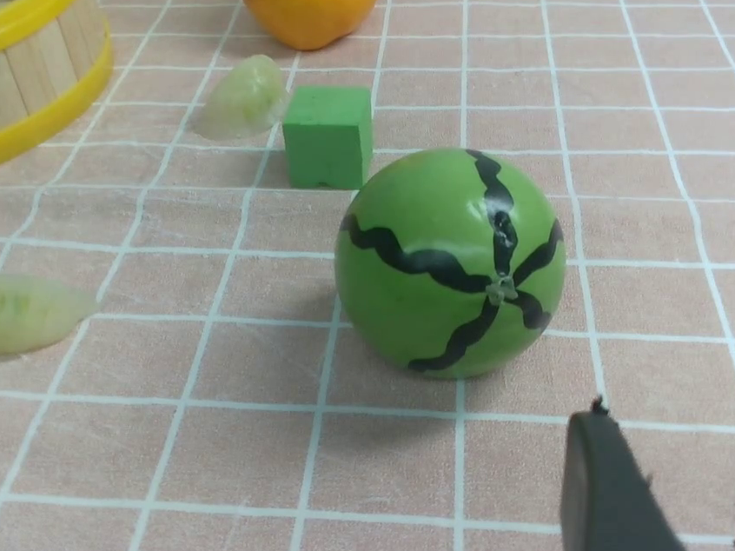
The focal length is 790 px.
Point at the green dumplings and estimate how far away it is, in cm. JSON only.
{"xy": [16, 311], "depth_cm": 29.5}
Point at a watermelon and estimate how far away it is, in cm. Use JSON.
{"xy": [449, 260], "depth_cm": 23.1}
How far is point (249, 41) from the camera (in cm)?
48.5
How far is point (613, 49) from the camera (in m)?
0.450
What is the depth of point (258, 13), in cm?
45.0
